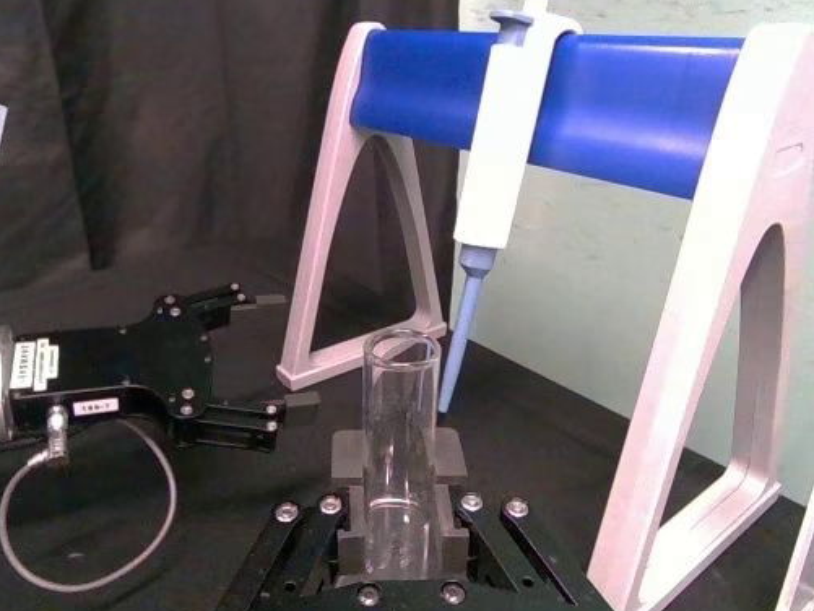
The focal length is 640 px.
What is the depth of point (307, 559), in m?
0.121
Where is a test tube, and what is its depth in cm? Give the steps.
Pixel: (400, 364)
Opposite edges: (364, 454), (432, 454)
Span in the image = 432 − 364 = 68 px
Physical span ≈ 1.5 cm
Distance from the camera = focal length × physical span / span in the image = 640 × 1.5 / 68 = 14.1 cm
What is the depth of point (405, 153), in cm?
50.7
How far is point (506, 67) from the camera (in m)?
0.313
